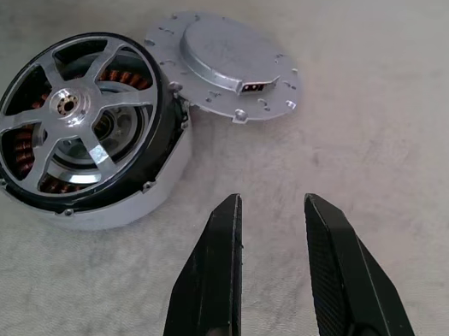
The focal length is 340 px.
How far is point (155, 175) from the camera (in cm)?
14.9
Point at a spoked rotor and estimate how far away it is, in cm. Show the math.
Pixel: (77, 110)
Edges: (0, 179), (161, 76)
Apparent size = sqrt((161 - 0)^2 + (179 - 76)^2) = 191 px
True size: about 7.9 cm
Depth = focal length * true size / apparent size = 340 * 7.9 / 191 = 14.1 cm
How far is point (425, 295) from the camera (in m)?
0.154
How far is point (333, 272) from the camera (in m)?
0.070
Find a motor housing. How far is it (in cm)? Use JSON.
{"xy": [134, 200], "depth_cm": 14.0}
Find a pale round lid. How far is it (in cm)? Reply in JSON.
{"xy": [228, 57], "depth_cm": 17.8}
